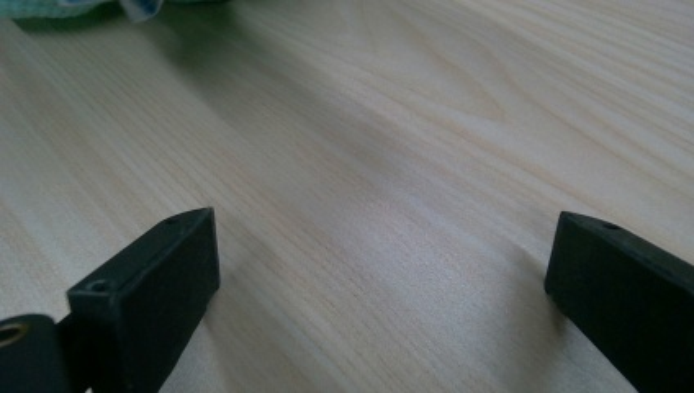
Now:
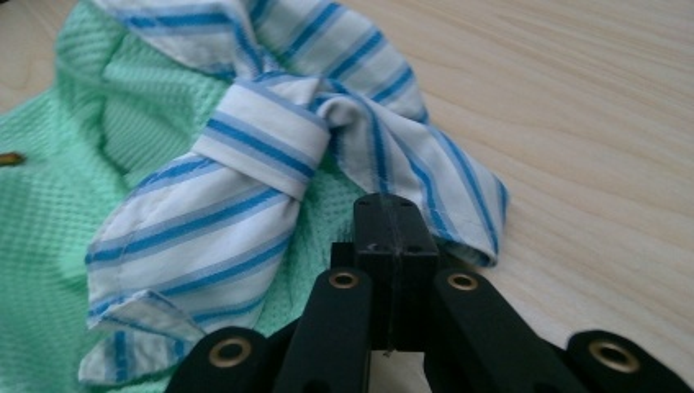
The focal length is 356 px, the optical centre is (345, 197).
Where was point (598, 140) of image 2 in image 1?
out of view
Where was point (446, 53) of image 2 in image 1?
out of view
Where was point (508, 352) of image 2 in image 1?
on the gripper
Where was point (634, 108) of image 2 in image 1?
out of view
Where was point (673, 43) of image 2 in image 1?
out of view
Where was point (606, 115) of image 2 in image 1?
out of view
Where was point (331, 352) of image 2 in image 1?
on the gripper
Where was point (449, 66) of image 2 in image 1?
out of view
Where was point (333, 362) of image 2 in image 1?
on the gripper
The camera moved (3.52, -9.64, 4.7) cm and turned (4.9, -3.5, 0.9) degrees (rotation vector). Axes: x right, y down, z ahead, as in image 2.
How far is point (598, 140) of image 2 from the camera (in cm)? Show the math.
In image 1: out of view, so can't triangulate
Estimated depth ≈ 13.1 cm
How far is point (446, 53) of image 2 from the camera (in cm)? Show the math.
In image 1: out of view, so can't triangulate
Estimated depth ≈ 16.2 cm
